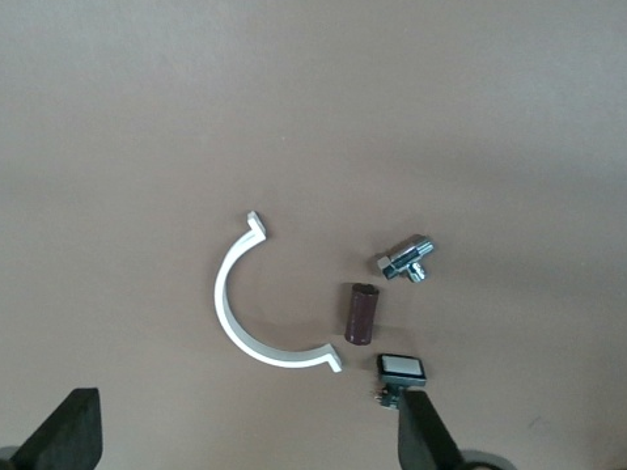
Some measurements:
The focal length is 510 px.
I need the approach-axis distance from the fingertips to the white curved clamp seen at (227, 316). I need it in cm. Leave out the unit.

38.9

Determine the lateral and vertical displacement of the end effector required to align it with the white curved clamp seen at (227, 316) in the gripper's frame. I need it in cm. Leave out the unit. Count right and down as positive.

[-5.0, 7.0]

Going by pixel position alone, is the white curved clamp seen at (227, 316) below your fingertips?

no

